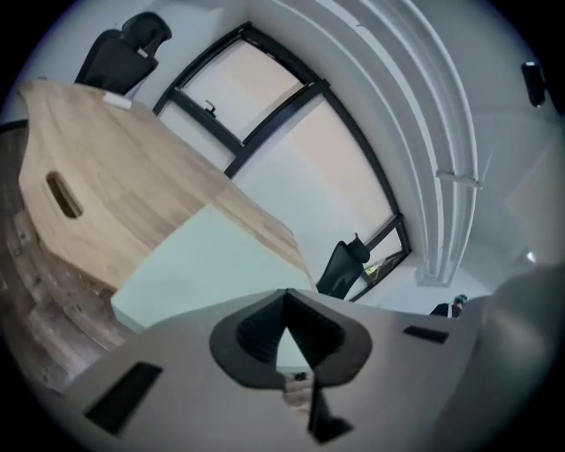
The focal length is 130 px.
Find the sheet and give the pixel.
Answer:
(204, 266)

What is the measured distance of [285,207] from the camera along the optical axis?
3.790ft

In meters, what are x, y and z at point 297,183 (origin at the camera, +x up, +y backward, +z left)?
(0.358, -1.079, -0.117)

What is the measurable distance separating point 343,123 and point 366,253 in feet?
3.777

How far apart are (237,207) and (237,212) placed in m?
0.034

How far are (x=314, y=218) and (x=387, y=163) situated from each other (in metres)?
0.861

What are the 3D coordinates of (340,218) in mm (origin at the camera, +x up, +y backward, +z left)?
(76, -1283, -578)

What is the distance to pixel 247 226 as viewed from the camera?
0.448 meters

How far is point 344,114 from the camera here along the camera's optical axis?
2.772 ft

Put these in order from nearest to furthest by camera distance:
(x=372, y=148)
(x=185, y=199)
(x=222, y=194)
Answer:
1. (x=185, y=199)
2. (x=222, y=194)
3. (x=372, y=148)

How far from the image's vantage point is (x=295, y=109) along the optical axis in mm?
759

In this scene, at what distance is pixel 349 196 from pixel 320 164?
429mm

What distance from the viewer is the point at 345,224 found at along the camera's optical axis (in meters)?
1.323

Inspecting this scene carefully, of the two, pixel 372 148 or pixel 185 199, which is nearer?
pixel 185 199

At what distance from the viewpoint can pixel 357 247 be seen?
102.3 cm

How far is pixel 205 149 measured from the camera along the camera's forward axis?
832mm

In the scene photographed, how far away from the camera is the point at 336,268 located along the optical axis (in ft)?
3.231

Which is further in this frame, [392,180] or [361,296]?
[361,296]
